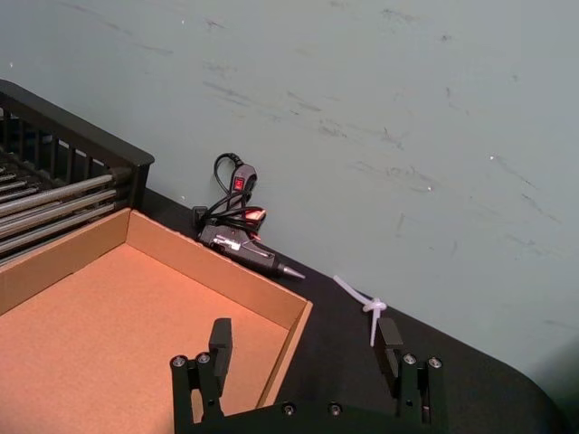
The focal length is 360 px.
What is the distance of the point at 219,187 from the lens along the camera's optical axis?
1.448 feet

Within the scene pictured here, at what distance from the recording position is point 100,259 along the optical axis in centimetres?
32.9

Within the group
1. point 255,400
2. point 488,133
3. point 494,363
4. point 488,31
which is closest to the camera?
point 255,400

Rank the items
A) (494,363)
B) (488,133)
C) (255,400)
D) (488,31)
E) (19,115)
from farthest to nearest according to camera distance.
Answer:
(494,363) > (19,115) > (488,133) > (488,31) > (255,400)

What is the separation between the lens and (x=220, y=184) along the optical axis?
43.5cm

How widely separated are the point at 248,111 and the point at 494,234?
0.957 ft

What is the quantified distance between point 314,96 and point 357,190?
109 millimetres

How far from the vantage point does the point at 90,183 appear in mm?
292

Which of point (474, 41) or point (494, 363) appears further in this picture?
point (494, 363)

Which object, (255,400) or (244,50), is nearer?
(255,400)

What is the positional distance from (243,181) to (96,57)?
0.248 meters

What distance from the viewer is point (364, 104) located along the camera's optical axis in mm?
356

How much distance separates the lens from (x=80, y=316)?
0.271 metres

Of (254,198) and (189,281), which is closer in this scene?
(189,281)

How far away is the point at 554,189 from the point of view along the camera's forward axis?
332 millimetres

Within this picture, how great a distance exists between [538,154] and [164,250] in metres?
0.366

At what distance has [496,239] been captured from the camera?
36.4 centimetres

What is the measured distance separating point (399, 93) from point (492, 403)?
0.318m

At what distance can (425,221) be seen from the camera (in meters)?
0.379

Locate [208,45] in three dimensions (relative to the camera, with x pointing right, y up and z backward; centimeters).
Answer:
(-9.1, 19.3, -38.6)

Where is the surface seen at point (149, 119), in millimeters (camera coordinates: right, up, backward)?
(-177, 128, -441)

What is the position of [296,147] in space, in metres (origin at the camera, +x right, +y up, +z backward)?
(0.005, 0.082, -0.393)

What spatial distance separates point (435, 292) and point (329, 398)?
0.187 meters
